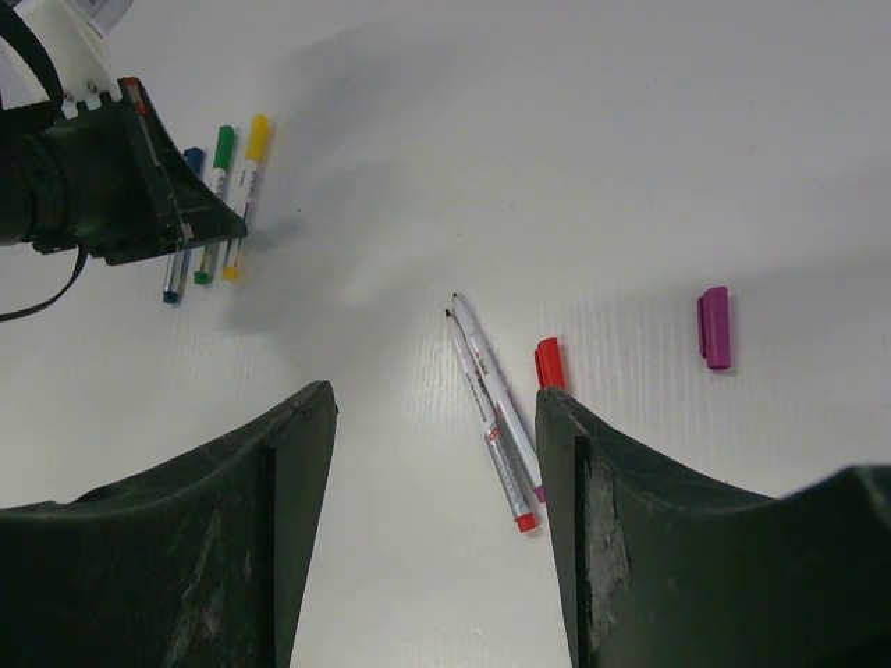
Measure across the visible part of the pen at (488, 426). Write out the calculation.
Actual size ≈ 13.2 cm
Endpoints: (445, 312), (528, 529)
Size in the image = √((528 − 445)² + (529 − 312)²) = 232 px
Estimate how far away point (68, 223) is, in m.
0.28
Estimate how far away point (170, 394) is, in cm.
39.3
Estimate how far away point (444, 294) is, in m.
0.34
